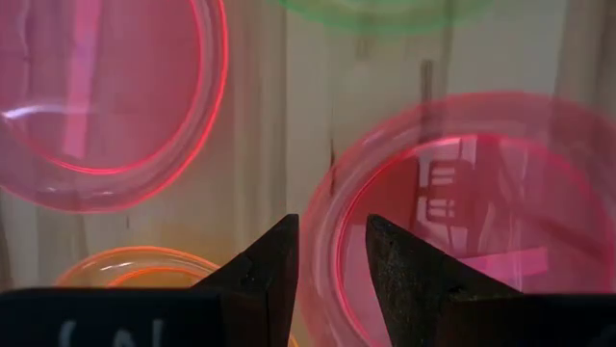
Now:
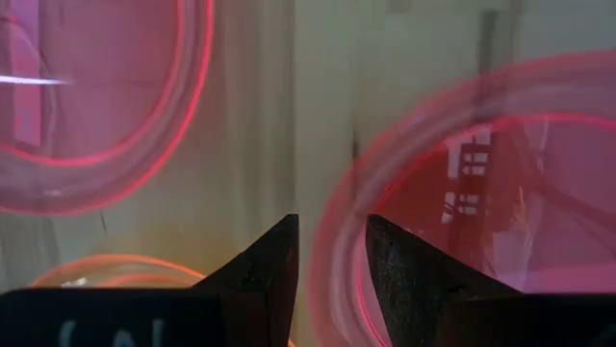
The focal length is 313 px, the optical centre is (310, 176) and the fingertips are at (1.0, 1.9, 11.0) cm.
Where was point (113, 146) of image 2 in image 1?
[140, 159]
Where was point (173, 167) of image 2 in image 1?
[189, 176]
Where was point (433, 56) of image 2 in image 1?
[388, 90]
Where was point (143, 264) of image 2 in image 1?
[162, 254]
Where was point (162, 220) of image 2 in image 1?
[177, 218]
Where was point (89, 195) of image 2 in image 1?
[118, 198]
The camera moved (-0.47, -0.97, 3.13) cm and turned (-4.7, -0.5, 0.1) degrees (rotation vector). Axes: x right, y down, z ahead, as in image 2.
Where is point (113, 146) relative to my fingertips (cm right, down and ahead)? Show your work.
Same point in image 1: (140, 159)
Lens distortion: small
With the camera's turn undone = (140, 159) rotated by (4.7, 0.5, -0.1) degrees = (142, 134)
Parallax in x = 142 - 113 = 29 px
Pixels from centre = 142 - 310 = -168 px
Depth = (focal length * move right - pixels from centre * move ahead) / parallax = (313 * (-0.47) - (-168) * 3.13) / 29 = (-147.11 - (-525.84)) / 29 = 378.73 / 29 = 13.1 cm
Right of the camera: about -8.4 cm
Down from the camera: about -1.2 cm
Offset = (right, down, depth) - fingertips = (-8.4, -1.2, 13.1) - (1.0, 1.9, 11.0) = (-9.4, -3.1, 2.1) cm
If I closed now, would that point be between the fingertips? no
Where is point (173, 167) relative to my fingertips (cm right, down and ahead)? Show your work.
Same point in image 1: (189, 176)
Lens distortion: small
With the camera's turn undone = (189, 176) rotated by (4.7, 0.5, -0.1) degrees = (192, 151)
Parallax in x = 192 - 173 = 19 px
Pixels from centre = 192 - 310 = -118 px
Depth = (focal length * move right - pixels from centre * move ahead) / parallax = (313 * (-0.47) - (-118) * 3.13) / 19 = (-147.11 - (-369.34)) / 19 = 222.23 / 19 = 11.7 cm
Right of the camera = (x - centre x) * depth / focal length = (173 - 310) * 11.7 / 313 = -5.1 cm
Down from the camera = (y - centre y) * depth / focal length = (167 - 176) * 11.7 / 313 = -0.3 cm
Offset = (right, down, depth) - fingertips = (-5.1, -0.3, 11.7) - (1.0, 1.9, 11.0) = (-6.1, -2.2, 0.7) cm
If I closed now, would that point be between the fingertips? no
